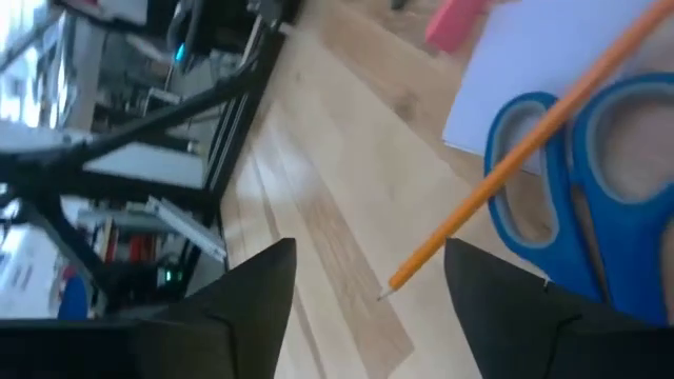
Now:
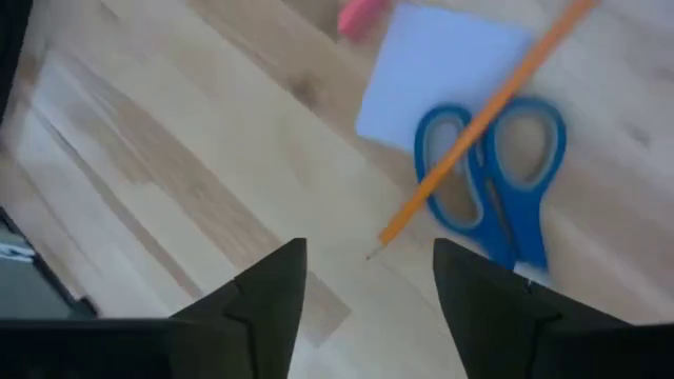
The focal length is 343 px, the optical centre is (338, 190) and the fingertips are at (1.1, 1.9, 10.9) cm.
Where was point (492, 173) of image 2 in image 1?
[580, 174]
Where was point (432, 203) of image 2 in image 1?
[493, 210]
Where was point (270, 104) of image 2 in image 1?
[378, 125]
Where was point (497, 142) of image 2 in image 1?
[591, 133]
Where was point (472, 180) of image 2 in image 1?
[549, 184]
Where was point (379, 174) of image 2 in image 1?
[459, 184]
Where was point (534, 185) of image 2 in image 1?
[650, 197]
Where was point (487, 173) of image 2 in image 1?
[573, 175]
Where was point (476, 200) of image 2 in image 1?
[551, 211]
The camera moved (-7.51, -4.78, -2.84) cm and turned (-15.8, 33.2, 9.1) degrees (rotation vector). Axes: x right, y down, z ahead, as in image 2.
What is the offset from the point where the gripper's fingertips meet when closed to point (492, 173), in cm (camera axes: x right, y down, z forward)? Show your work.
Same point in image 1: (580, 174)
Lens distortion: small
With the camera's turn undone = (580, 174) rotated by (15.8, -33.2, -9.1) degrees = (344, 67)
Shift in x = 344 − 492 = -148 px
Pixels from centre = 344 − 338 = 6 px
Depth = (focal length × move right − pixels from centre × move ahead) ÷ shift = (343 × (-7.51) − 6 × (-2.84)) ÷ (-148) = (-2575.93 − (-17.04)) ÷ (-148) = -2558.89 ÷ (-148) = 17.3 cm
Right of the camera = (x − centre x) × depth ÷ focal length = (492 − 338) × 17.3 ÷ 343 = 7.8 cm
Down from the camera = (y − centre y) × depth ÷ focal length = (173 − 190) × 17.3 ÷ 343 = -0.9 cm
From the fingertips = (right, down, depth) − fingertips = (7.8, -0.9, 17.3) − (1.1, 1.9, 10.9) = (6.7, -2.8, 6.4) cm
Would closing now pinch that exact spot? no
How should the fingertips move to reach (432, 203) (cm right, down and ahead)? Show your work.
Same point in image 1: (493, 210)
Lens distortion: small
With the camera's turn undone = (493, 210) rotated by (15.8, -33.2, -9.1) degrees = (279, 106)
Shift in x = 279 − 432 = -153 px
Pixels from centre = 279 − 338 = -59 px
Depth = (focal length × move right − pixels from centre × move ahead) ÷ shift = (343 × (-7.51) − (-59) × (-2.84)) ÷ (-153) = (-2575.93 − 167.56) ÷ (-153) = -2743.49 ÷ (-153) = 17.9 cm
Right of the camera = (x − centre x) × depth ÷ focal length = (432 − 338) × 17.9 ÷ 343 = 4.9 cm
Down from the camera = (y − centre y) × depth ÷ focal length = (203 − 190) × 17.9 ÷ 343 = 0.7 cm
From the fingertips = (right, down, depth) − fingertips = (4.9, 0.7, 17.9) − (1.1, 1.9, 10.9) = (3.8, -1.2, 7.0) cm
Would closing now pinch that exact spot? no
